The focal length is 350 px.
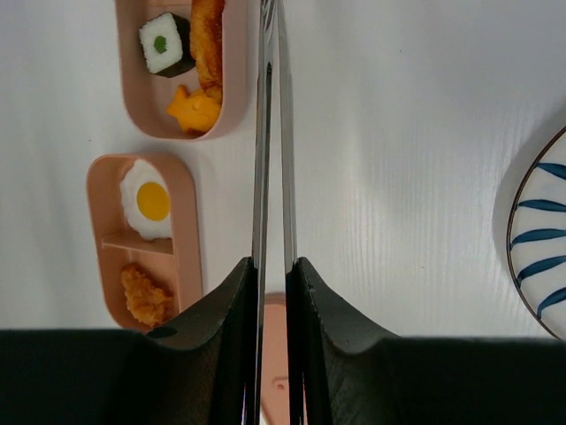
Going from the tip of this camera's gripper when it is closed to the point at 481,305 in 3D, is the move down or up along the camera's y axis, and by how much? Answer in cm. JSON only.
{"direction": "down", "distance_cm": 5.1}

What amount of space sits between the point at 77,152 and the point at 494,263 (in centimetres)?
42.4

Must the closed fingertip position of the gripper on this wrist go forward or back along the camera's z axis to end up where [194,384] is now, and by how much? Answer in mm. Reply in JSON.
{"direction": "back", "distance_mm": 99}

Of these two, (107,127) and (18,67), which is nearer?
(107,127)

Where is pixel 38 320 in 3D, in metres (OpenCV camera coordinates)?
(-0.352, 0.151, 0.494)

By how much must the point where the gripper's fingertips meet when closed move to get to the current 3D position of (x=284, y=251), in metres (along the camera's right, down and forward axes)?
(0.005, 0.013, 0.171)

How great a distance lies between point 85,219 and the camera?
40.7cm

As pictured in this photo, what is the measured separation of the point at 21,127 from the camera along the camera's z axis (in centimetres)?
40.9

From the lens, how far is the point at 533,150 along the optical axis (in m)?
0.23

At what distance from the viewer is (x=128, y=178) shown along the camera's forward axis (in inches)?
13.96

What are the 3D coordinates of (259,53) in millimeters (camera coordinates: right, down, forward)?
(-19, -132, 282)

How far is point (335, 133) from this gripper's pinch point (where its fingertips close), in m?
0.16

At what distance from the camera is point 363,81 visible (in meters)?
0.26

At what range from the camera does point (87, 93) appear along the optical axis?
36.0cm

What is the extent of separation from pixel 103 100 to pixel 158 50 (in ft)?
0.35

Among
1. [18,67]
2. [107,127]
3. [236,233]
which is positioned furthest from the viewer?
[18,67]

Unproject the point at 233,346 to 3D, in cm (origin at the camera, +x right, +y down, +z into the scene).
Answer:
(-1.0, 2.7, 7.1)

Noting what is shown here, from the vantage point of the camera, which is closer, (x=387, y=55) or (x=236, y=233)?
(x=387, y=55)

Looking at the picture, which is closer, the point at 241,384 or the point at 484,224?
the point at 241,384

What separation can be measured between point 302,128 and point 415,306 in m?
0.18

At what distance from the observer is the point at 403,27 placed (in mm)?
242

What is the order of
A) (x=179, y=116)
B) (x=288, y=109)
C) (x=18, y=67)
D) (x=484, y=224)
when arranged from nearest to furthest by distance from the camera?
(x=484, y=224) < (x=288, y=109) < (x=179, y=116) < (x=18, y=67)

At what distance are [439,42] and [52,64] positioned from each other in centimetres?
38.1

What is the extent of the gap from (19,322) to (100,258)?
0.935 ft

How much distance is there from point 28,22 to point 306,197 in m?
0.35

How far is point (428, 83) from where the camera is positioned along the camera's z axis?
0.804 ft

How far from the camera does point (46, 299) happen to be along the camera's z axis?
18.69 inches
